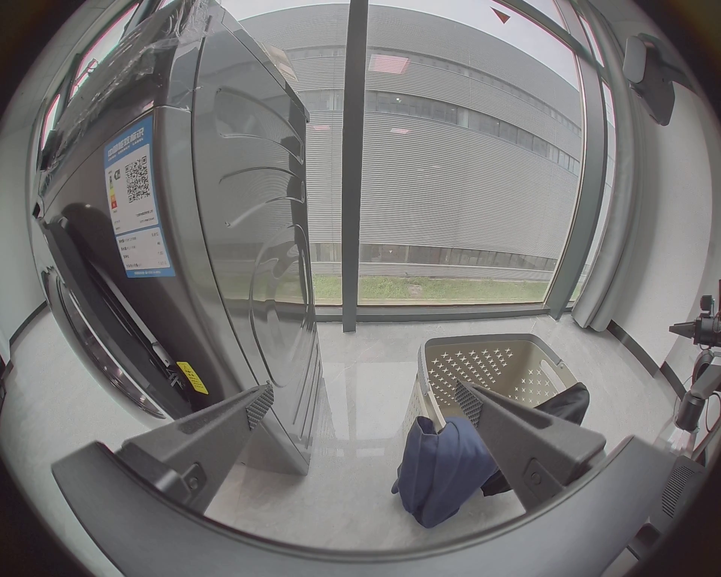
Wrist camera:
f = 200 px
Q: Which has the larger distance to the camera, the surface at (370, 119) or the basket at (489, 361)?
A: The surface at (370, 119)
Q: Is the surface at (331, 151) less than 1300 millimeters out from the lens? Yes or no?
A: Yes
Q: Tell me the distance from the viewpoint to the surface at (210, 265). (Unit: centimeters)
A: 13 centimeters
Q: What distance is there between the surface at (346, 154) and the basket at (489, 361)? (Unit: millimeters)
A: 798 millimeters
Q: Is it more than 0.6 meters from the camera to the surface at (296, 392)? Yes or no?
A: No
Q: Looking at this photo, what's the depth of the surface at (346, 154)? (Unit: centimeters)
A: 60 centimeters
